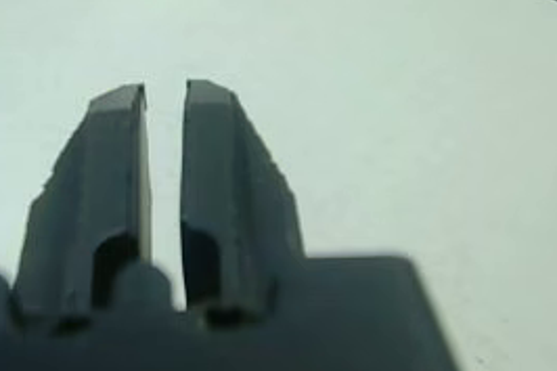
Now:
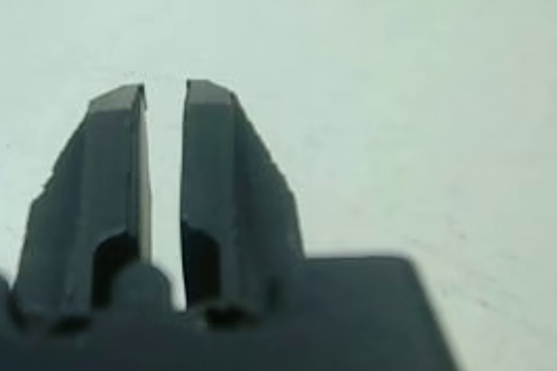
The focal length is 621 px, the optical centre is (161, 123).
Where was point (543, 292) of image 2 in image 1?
[529, 351]
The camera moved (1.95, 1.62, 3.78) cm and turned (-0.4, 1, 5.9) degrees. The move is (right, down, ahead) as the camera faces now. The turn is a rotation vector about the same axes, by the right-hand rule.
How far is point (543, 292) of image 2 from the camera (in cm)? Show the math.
In image 1: (529, 351)
Lens distortion: small
Without the rotation = (529, 351) rotated by (0.4, -1, -5.9) degrees = (535, 306)
Shift in y = 306 − 292 = 14 px
Pixels from centre = 306 − 123 = 183 px
Depth = (focal length × move down − pixels from centre × move ahead) ÷ shift = (621 × 1.62 − 183 × 3.78) ÷ 14 = (1006.02 − 691.74) ÷ 14 = 314.28 ÷ 14 = 22.4 cm
